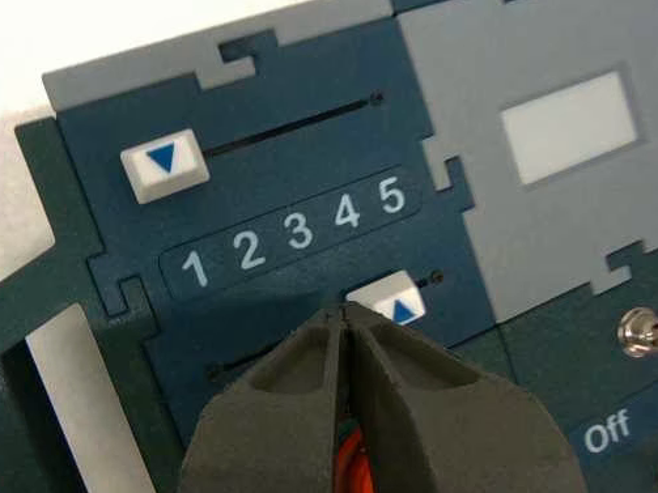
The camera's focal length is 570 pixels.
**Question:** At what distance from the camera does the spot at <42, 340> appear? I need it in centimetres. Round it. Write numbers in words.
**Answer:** Twenty-two centimetres.

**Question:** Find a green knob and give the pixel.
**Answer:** Not in this picture.

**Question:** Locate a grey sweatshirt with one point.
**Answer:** Grey sweatshirt not found.

